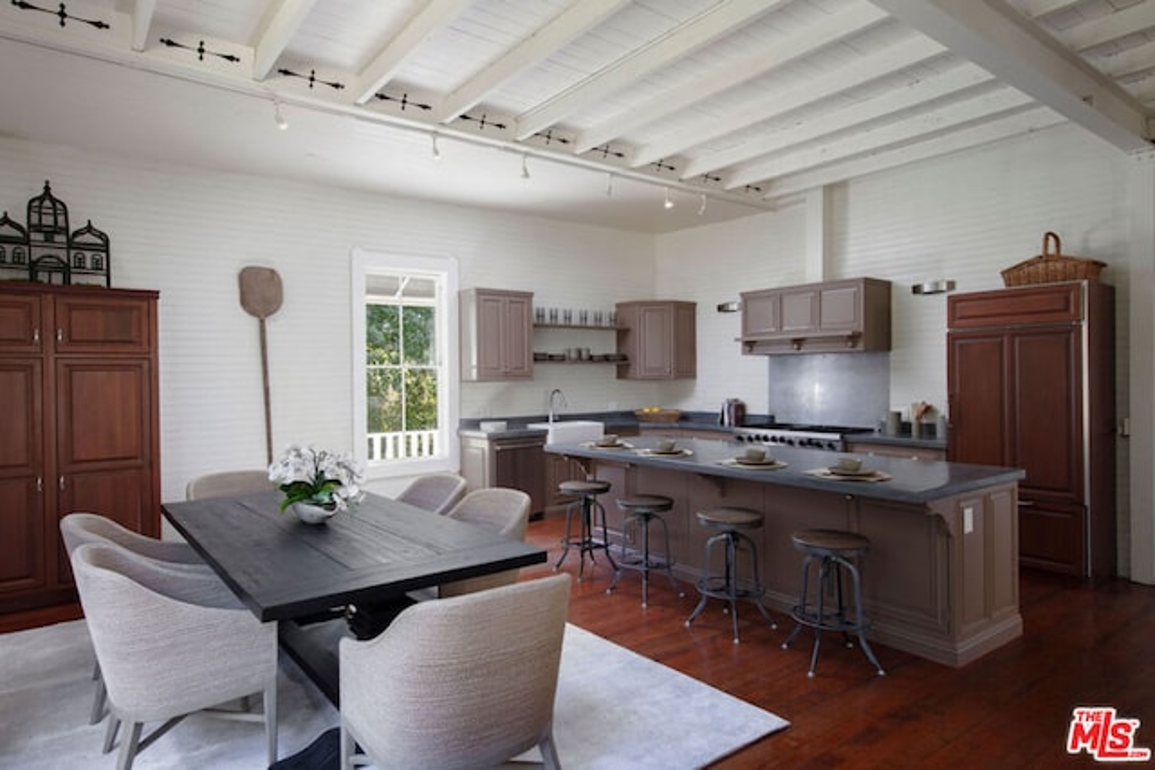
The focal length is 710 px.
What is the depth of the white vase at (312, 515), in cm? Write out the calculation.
Edges: (292, 507), (334, 516)
Actual size ≈ 19.8 cm
Size in pixels = √((334 - 292)² + (516 - 507)²) = 43 px
Distance from the camera = focal length · actual size / size in pixels = 710 · 19.8 / 43 = 326.9 cm
